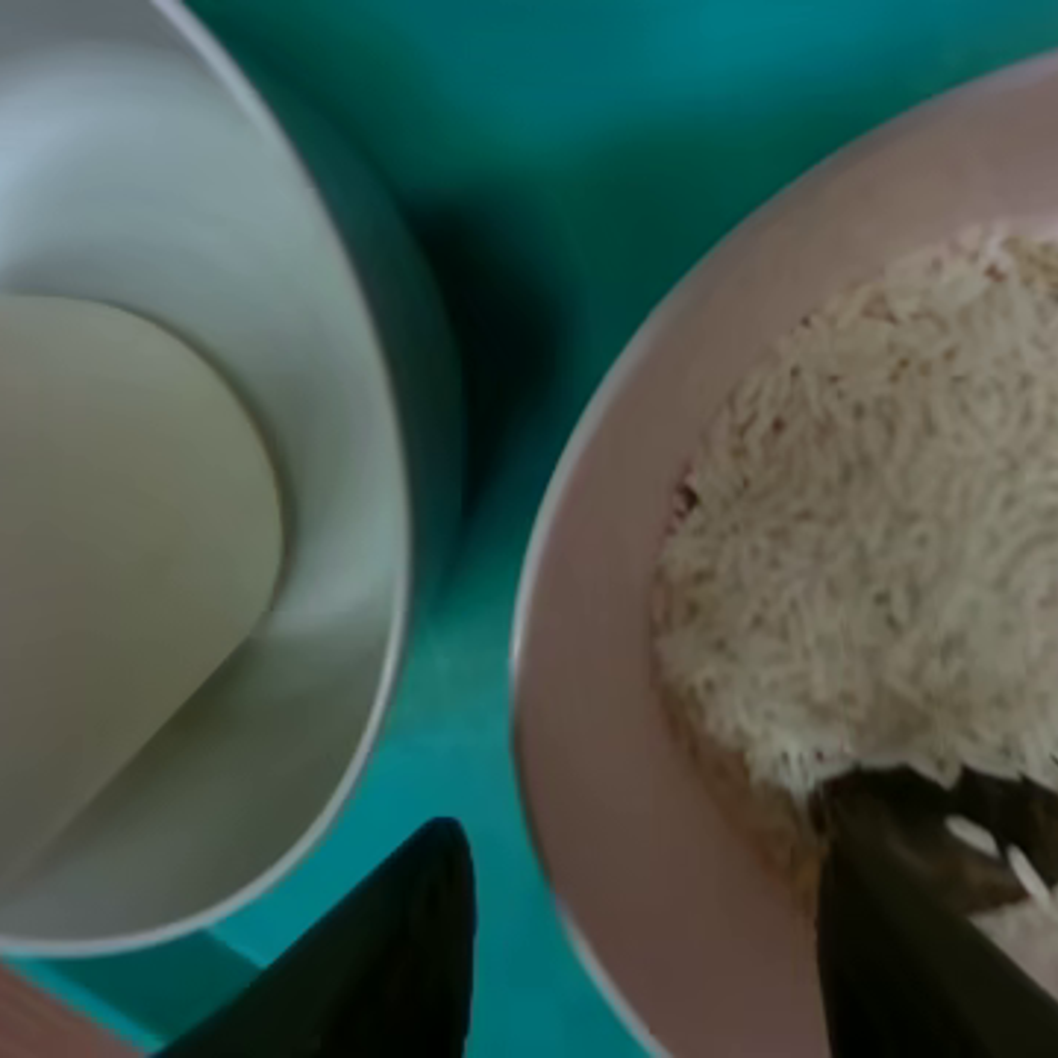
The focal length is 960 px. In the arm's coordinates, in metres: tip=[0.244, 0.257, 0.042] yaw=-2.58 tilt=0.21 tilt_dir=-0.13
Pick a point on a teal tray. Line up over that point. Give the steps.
Teal tray: at (580, 130)
Going straight down, the gripper lands at: (665, 781)
Gap right in the picture ≈ -0.016 m
Gap up in the picture ≈ 0.074 m
Picture right, in the arm's axes = (cos(yaw), sin(yaw)) = (cos(-2.58), sin(-2.58)) = (-0.846, -0.533)
Picture up, in the arm's axes = (-sin(yaw), cos(yaw)) = (0.533, -0.846)
Move = gap right * picture right + gap up * picture up = -0.016 * (-0.846, -0.533) + 0.074 * (0.533, -0.846) = (0.053, -0.054) m
Target = tip + move = (0.244, 0.257) + (0.053, -0.054) = (0.297, 0.203) m
Length of the move = sqrt(0.053^2 + (-0.054)^2) = 0.076 m
Lined up before moving (within 0.02 m)? 0.076 >= 0.02, so no
